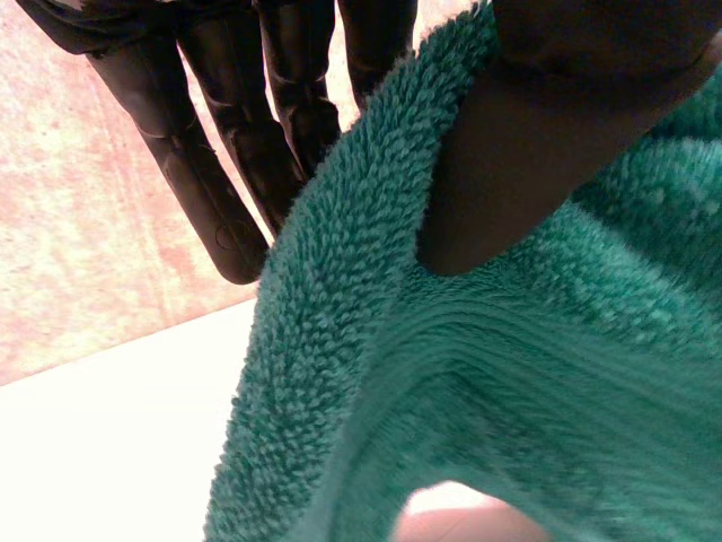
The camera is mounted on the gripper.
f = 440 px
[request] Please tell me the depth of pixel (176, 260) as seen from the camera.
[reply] 26.6 inches
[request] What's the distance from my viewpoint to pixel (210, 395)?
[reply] 18.5 inches
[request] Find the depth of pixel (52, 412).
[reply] 19.2 inches
